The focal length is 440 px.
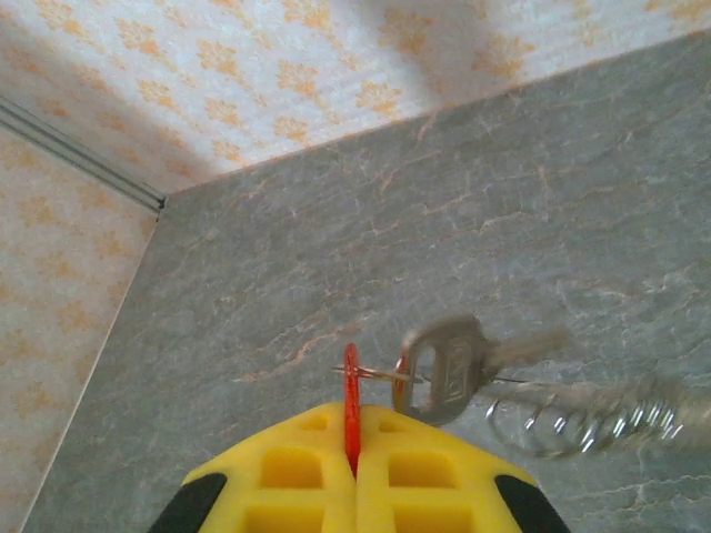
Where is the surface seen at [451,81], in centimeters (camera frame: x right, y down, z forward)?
(9.4, -18.7, 44.5)

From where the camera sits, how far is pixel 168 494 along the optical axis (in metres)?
0.46

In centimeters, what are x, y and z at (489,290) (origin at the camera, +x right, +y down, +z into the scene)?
(10.4, 2.2, 34.9)

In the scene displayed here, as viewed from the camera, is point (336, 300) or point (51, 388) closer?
point (336, 300)

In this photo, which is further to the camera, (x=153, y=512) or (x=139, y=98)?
(x=139, y=98)

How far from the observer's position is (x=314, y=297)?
46.3cm

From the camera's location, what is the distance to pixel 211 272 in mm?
606

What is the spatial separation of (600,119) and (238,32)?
0.36 m

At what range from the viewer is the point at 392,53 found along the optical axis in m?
0.43

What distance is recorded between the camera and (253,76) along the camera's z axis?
1.664ft

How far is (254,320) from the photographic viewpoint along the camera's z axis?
50.4 centimetres

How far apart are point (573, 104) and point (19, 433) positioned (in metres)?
0.90

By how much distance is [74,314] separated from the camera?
759 millimetres

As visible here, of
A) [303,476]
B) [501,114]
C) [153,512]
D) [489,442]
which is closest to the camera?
[303,476]

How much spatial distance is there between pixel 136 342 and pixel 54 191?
32.3 centimetres

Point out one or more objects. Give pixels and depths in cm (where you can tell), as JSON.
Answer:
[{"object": "silver key", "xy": [442, 366]}, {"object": "keyring", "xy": [583, 422]}, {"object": "red key", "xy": [351, 391], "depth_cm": 7.6}]

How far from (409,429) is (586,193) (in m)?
0.32

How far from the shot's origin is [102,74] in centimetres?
56.9
